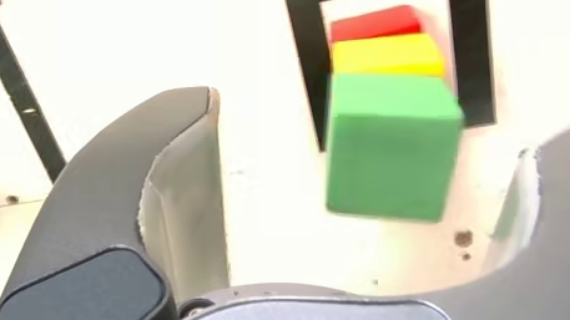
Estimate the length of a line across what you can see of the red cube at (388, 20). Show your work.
Real size ≈ 4.3 cm
Endpoints: (330, 28), (421, 17)
Size in pixels = √((421 − 330)² + (28 − 17)²) = 92 px
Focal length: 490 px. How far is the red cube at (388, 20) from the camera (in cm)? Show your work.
Distance = focal length × real size ÷ size in pixels = 490 × 4.3 ÷ 92 = 22.9 cm
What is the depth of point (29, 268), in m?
0.074
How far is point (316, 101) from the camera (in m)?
0.283
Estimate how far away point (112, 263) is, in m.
0.072
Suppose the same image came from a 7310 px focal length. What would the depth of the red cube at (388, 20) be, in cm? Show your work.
Distance = focal length × real size ÷ size in pixels = 7310 × 4.3 ÷ 92 = 341.7 cm
